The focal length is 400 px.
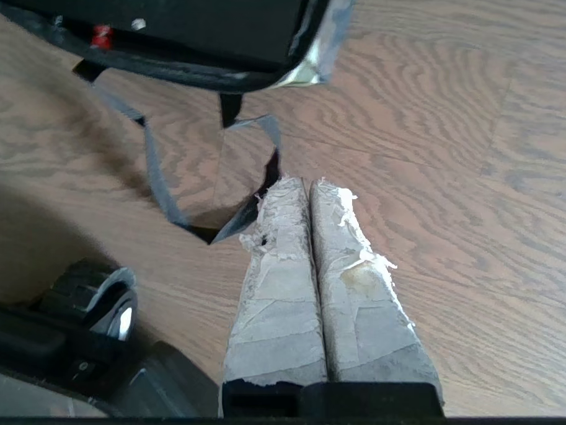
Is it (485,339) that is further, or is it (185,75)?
(485,339)

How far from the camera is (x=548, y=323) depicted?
49.0 cm

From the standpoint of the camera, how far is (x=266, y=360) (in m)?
0.07

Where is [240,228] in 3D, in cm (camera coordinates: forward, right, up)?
(50.4, -5.3, -2.0)

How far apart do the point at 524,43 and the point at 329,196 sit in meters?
0.43

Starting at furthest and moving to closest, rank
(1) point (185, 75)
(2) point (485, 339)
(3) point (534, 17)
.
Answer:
(2) point (485, 339), (3) point (534, 17), (1) point (185, 75)

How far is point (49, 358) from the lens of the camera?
12.61 inches

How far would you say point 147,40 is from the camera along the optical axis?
331 mm

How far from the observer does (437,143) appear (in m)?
0.46

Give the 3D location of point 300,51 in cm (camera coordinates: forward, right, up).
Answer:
(30.4, 1.3, 12.1)

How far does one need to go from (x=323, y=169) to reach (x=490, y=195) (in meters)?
0.19

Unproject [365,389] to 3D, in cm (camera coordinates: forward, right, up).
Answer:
(6.6, 1.3, -2.9)

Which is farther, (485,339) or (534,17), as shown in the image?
(485,339)

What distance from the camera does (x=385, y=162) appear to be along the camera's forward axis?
18.58 inches

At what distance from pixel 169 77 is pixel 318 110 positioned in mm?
199

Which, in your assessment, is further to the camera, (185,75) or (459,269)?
(459,269)

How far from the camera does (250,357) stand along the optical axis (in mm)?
73

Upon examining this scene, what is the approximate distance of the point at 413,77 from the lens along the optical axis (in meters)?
0.45

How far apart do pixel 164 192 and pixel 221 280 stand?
0.445 feet

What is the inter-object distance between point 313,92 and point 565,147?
0.28 metres

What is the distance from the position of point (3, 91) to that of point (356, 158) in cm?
45.8

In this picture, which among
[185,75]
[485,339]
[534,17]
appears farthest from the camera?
[485,339]

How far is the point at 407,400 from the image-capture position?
6.5 centimetres
